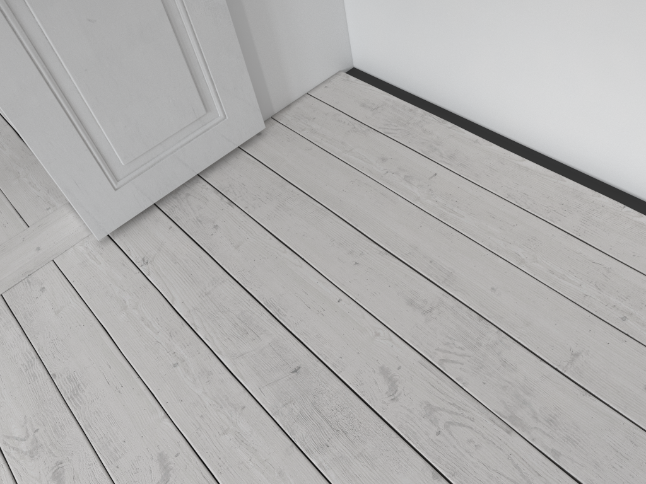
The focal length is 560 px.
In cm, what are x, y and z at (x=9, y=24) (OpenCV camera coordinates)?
(-71, -49, 127)

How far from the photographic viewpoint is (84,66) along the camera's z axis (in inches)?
56.0

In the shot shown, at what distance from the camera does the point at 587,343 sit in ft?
4.12

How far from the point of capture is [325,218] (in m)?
1.64

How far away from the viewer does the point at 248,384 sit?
4.40 ft

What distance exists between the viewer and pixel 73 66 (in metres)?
1.41

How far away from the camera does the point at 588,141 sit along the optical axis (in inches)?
60.5

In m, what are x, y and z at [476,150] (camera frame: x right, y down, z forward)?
(0.47, -0.28, 1.72)

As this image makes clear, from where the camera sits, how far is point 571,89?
1.48m

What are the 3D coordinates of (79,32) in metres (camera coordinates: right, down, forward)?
(-0.60, -0.51, 1.37)

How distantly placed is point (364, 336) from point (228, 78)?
0.91 meters

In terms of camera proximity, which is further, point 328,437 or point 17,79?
point 17,79

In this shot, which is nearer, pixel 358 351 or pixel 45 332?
pixel 358 351

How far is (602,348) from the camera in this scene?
124 centimetres

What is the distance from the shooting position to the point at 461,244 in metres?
1.50

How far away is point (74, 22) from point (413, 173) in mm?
998

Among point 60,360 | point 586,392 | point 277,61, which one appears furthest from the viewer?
point 277,61

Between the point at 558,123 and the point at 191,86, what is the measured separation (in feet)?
3.50

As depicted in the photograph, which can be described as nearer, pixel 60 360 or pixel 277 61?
pixel 60 360

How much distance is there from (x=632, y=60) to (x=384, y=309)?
825mm

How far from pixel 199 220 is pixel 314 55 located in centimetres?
75

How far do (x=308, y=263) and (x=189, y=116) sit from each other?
0.59 m

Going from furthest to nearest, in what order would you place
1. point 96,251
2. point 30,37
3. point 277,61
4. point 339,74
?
point 339,74 > point 277,61 > point 96,251 > point 30,37
